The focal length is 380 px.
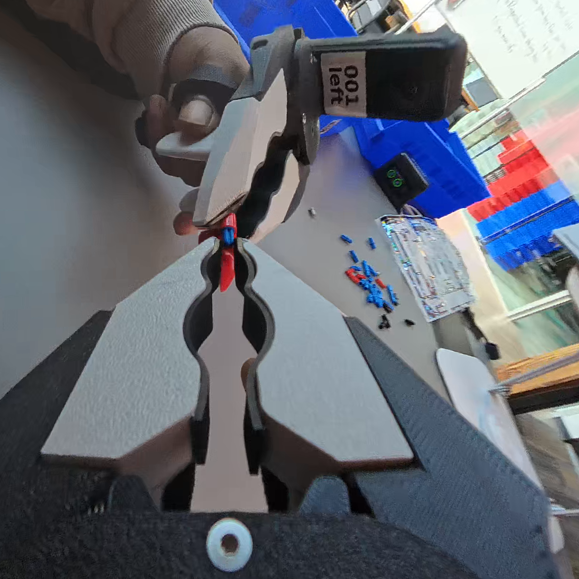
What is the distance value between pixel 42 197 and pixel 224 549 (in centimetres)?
21.7

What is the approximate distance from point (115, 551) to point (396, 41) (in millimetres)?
253

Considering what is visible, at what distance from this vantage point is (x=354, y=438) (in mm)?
70

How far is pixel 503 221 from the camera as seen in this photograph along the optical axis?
508.3cm

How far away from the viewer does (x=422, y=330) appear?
1.692ft

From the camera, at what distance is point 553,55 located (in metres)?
2.827

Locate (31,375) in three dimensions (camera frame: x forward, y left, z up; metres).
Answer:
(0.071, 0.053, -0.017)

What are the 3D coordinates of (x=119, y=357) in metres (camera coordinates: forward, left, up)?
(0.078, 0.037, -0.015)

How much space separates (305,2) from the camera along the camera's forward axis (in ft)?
1.932

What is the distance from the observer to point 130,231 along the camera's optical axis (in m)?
0.236

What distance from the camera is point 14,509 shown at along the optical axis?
5.2 cm

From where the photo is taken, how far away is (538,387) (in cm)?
246.5

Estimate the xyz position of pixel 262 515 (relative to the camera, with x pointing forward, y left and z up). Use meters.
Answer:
(0.054, 0.004, -0.031)

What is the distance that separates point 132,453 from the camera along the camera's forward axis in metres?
0.062

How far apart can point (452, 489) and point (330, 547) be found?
24mm
